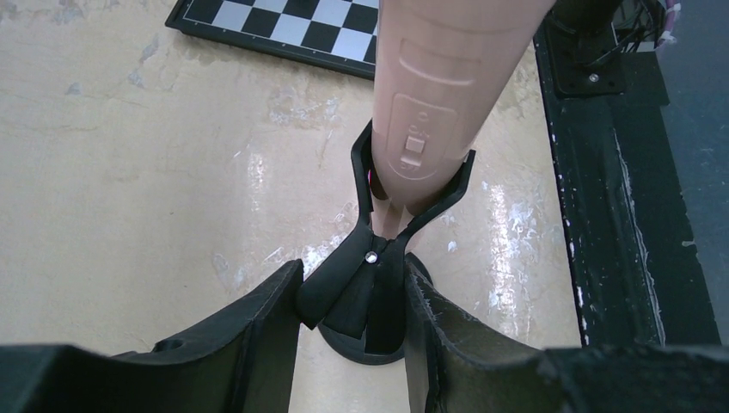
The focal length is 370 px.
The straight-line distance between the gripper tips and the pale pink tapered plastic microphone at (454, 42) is 0.097 m.
